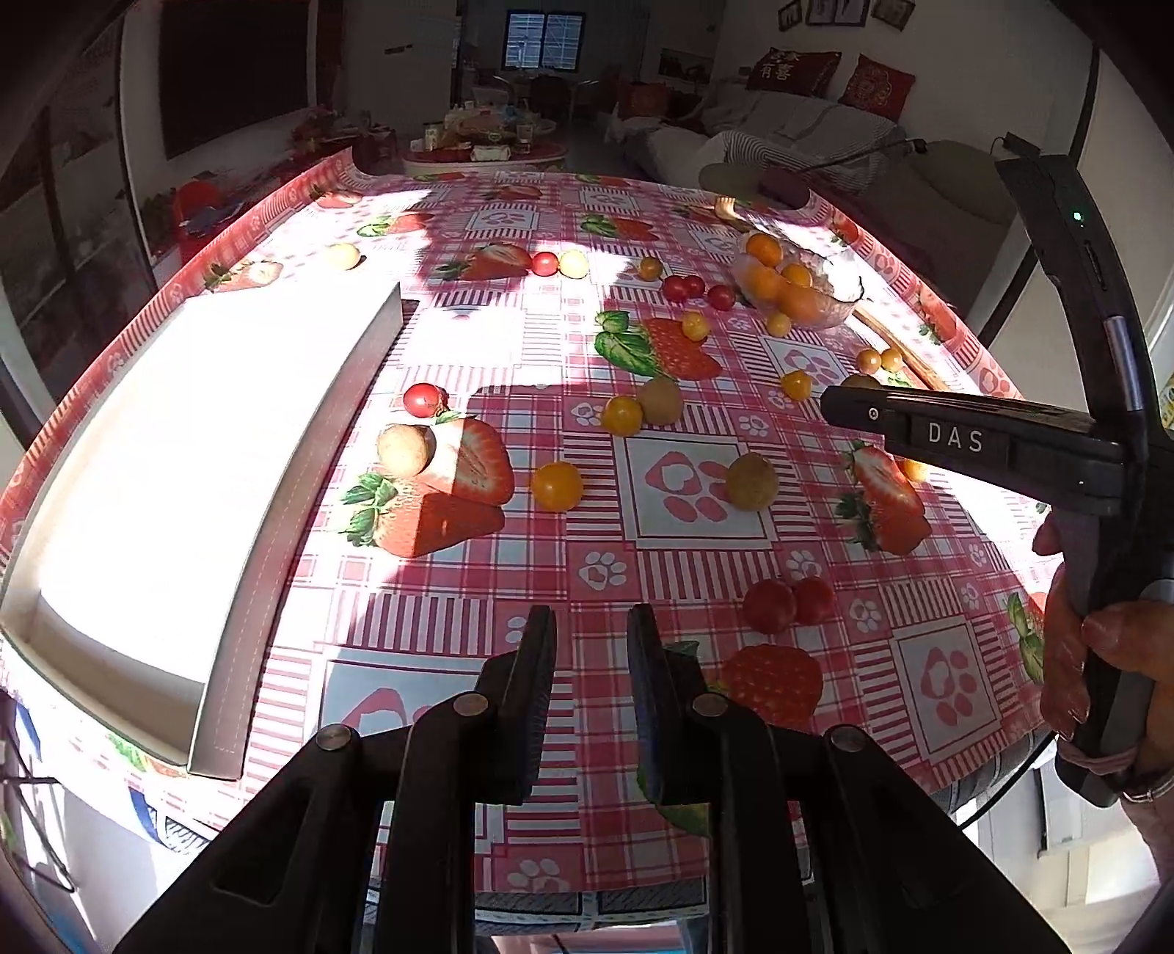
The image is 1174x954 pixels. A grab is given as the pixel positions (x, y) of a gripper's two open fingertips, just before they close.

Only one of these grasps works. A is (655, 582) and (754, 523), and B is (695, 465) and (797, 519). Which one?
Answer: B

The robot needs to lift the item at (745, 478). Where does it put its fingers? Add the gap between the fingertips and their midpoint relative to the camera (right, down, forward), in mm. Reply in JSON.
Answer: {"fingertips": [[705, 466], [787, 520]], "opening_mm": 49, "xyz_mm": [76, -4, 213]}

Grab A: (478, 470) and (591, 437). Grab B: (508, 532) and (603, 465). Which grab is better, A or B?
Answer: B

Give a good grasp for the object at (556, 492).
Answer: [[492, 528], [610, 462]]

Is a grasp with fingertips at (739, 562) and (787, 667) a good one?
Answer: Yes

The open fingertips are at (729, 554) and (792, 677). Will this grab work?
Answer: Yes

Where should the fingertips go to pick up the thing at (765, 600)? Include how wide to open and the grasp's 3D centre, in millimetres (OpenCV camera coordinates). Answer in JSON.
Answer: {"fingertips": [[749, 575], [777, 653]], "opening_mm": 37, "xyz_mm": [72, 46, 176]}

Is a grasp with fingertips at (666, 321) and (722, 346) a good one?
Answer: Yes

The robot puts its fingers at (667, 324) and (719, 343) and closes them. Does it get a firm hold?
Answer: Yes

